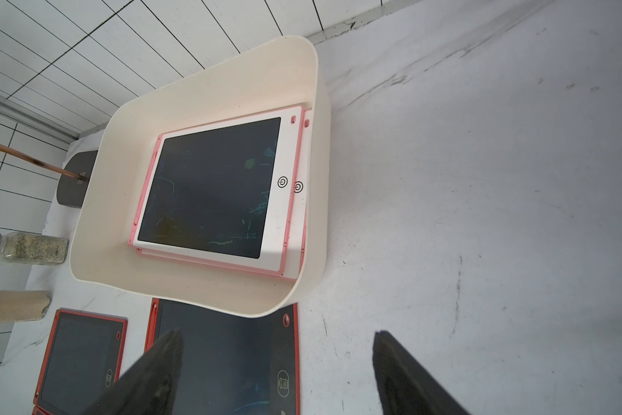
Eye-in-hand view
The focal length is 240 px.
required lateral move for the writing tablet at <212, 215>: left
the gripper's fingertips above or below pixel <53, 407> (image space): above
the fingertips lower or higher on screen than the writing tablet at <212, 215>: lower
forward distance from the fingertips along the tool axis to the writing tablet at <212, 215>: 214 millimeters
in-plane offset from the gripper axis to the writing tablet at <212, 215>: left 85 millimeters, then down 64 millimeters
